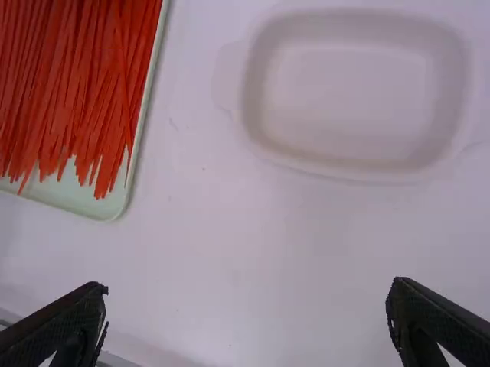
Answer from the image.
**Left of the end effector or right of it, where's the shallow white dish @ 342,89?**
Right.

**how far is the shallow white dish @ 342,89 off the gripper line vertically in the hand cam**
Up 3.1 cm.

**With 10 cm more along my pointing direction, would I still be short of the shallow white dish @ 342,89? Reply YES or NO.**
YES.

